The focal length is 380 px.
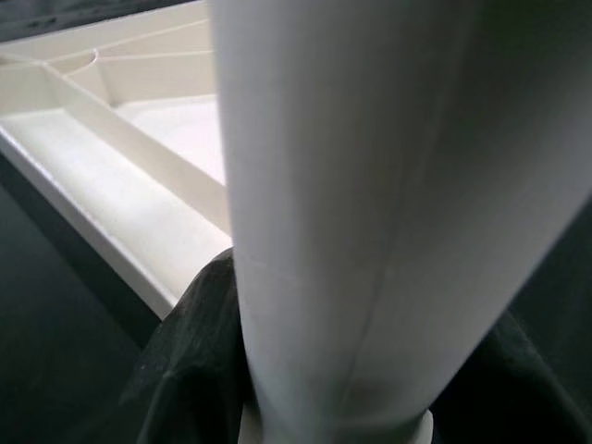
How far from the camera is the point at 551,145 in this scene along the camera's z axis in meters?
0.045

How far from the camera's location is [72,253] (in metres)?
0.183

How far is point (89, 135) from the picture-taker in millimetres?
242

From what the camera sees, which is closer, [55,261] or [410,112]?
[410,112]

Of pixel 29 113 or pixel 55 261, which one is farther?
pixel 29 113

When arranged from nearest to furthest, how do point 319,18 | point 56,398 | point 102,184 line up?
point 319,18 → point 56,398 → point 102,184

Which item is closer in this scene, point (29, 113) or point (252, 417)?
point (252, 417)

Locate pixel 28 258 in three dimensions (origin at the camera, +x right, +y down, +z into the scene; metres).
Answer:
(-0.130, 0.021, 0.182)

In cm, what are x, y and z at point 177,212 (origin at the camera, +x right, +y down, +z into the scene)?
(-6.0, -0.2, 18.9)

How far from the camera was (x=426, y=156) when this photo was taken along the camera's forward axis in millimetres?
44

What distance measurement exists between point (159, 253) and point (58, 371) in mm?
58

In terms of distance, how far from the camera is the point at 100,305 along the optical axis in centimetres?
16.3

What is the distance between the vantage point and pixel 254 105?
0.163 ft

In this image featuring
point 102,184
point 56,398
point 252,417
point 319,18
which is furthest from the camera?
point 102,184

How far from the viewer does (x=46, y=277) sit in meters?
0.173

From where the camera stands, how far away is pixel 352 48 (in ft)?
0.130

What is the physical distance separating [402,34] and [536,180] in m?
0.027

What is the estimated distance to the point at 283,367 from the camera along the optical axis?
0.185ft

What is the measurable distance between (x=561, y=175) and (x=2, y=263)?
8.69 inches

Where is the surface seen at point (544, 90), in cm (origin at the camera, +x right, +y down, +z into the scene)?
(2.7, -1.4, 4.1)

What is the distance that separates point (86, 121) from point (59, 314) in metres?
0.142

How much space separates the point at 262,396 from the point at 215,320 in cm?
1.5
